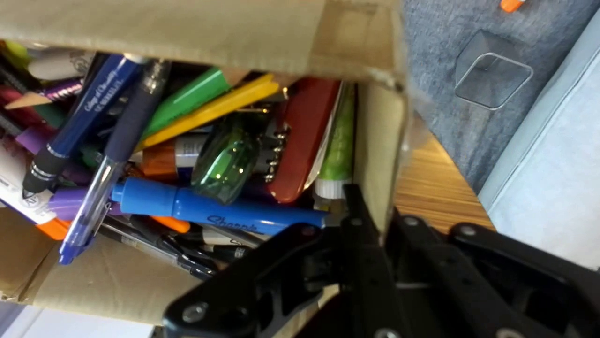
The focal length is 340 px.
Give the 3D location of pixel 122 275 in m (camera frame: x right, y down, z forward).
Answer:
(-0.123, 0.071, 0.235)

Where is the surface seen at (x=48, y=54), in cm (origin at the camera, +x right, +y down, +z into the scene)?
(-10.9, -5.0, 14.8)

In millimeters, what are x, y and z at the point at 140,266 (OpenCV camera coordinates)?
(-112, 66, 238)

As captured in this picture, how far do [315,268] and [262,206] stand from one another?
0.191 feet

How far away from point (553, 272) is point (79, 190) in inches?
7.74

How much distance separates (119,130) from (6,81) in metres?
0.070

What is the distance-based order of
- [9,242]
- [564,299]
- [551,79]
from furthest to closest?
[551,79], [9,242], [564,299]

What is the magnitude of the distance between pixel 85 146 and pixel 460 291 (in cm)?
16.1

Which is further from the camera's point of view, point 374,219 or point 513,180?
point 513,180

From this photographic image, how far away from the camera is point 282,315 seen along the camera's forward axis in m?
0.109

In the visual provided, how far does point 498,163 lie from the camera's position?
27.82 inches

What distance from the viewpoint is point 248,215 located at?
168 millimetres

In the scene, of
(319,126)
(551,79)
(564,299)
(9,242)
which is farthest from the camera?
(551,79)

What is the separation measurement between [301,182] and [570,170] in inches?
23.68

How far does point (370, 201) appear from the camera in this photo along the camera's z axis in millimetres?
141

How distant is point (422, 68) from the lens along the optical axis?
67.7cm

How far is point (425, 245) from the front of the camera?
0.107 meters

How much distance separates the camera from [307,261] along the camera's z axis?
0.115 metres

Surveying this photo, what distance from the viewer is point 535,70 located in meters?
0.638

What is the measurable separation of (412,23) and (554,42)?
242 mm

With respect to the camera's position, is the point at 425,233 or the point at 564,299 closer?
the point at 564,299

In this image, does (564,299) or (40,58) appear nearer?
(564,299)

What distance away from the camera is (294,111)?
14.5 centimetres
